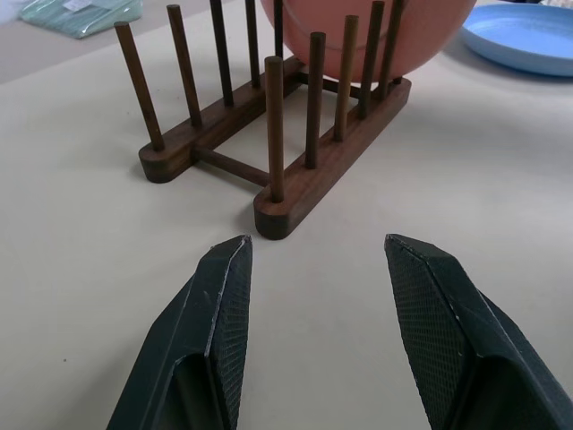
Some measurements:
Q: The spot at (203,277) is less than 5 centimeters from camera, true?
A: no
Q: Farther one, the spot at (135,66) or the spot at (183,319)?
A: the spot at (135,66)
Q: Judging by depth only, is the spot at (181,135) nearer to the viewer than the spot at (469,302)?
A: no
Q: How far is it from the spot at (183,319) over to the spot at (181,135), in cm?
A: about 20.7 centimeters
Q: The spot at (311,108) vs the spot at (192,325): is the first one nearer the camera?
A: no
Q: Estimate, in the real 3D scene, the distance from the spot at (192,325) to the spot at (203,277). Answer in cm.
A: about 1.3 centimeters
